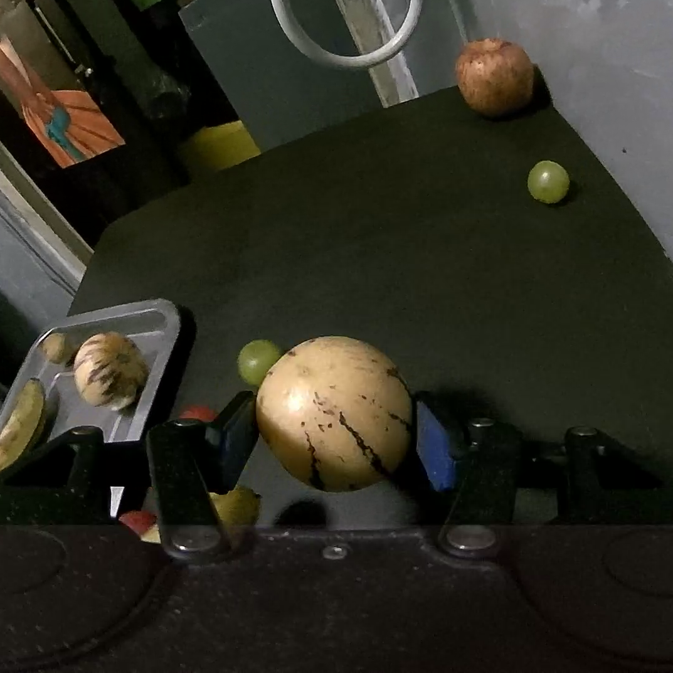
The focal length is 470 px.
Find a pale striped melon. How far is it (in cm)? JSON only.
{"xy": [334, 413], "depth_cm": 12.4}
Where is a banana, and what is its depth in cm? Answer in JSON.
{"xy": [16, 432], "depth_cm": 29.1}
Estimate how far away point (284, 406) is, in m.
0.128
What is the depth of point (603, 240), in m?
0.229
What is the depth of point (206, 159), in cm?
165.3
